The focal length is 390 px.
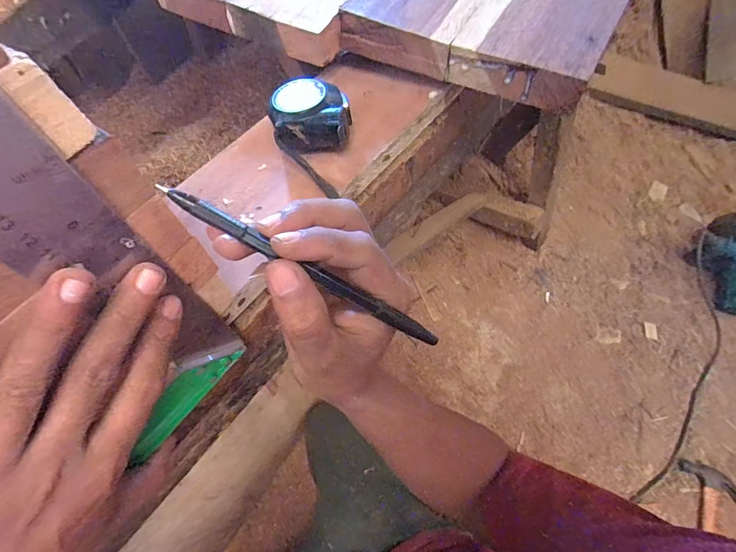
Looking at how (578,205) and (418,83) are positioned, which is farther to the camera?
(578,205)

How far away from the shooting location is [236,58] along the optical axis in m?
0.953

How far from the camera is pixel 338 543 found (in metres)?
0.596

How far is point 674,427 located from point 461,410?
0.452 metres

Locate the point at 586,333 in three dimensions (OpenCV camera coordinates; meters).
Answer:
(0.545, 0.143, 0.985)

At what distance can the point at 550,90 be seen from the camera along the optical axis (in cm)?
30.5

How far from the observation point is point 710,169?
1223 millimetres

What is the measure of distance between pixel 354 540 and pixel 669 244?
3.633 ft

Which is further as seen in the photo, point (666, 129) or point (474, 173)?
point (666, 129)

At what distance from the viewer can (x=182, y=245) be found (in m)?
0.205

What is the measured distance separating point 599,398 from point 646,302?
29.9cm

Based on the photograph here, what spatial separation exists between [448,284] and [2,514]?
981 mm

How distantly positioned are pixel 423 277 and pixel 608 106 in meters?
0.803

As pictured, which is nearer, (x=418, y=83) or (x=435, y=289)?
(x=418, y=83)

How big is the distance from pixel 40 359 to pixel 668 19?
1.816 meters

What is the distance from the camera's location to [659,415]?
2.831 ft

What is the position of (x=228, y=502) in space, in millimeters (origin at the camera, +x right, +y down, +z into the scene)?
(-243, 395, 685)

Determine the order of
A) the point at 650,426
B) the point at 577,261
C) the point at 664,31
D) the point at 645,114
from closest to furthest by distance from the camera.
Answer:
the point at 650,426 → the point at 577,261 → the point at 645,114 → the point at 664,31

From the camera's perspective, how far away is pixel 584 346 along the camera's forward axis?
96.6 centimetres

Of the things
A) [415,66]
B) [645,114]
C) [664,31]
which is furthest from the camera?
[664,31]

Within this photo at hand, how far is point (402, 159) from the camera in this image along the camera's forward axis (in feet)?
1.209

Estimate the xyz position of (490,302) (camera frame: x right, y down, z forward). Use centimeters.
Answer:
(32.3, 7.0, 103.7)

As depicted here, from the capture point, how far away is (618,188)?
1176 millimetres
